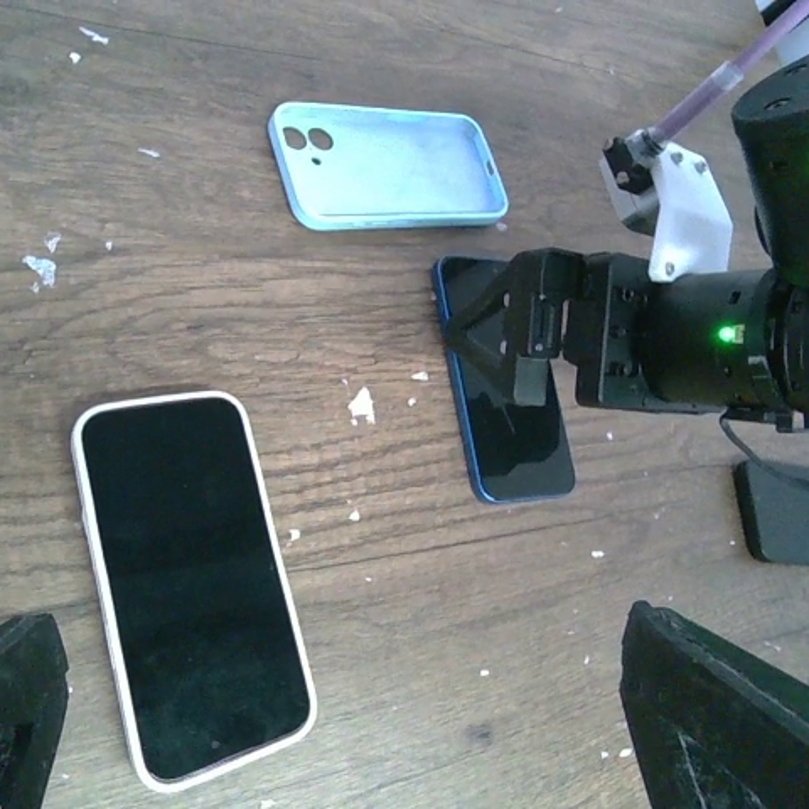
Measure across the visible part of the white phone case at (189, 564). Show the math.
Physical size ≈ 15.2 cm
Endpoints: (156, 396), (231, 770)
Apparent size = √((231 − 156)² + (770 − 396)²) = 381 px
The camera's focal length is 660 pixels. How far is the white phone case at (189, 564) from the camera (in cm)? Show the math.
Depth = focal length × physical size ÷ apparent size = 660 × 15.2 ÷ 381 = 26.3 cm
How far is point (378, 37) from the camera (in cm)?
43.6
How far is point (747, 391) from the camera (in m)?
0.25
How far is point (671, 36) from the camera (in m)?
0.62
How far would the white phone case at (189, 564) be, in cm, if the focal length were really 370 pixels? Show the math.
Depth = focal length × physical size ÷ apparent size = 370 × 15.2 ÷ 381 = 14.8 cm
